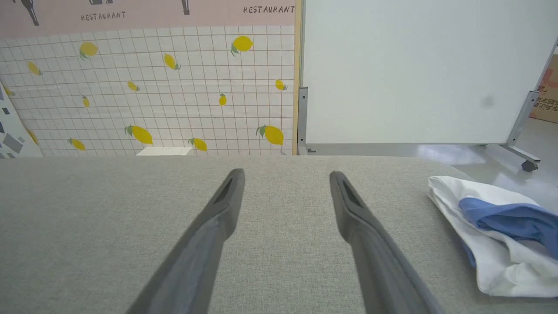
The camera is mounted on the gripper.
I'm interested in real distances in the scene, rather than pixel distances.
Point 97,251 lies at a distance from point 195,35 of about 76.4 cm.
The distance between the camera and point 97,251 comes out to 22.2 cm.
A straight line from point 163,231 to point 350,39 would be 97.6 cm long.
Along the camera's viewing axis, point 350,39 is 89.7 cm out.
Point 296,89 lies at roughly 83.8 cm from the camera.
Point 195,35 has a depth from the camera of 75.8 cm.
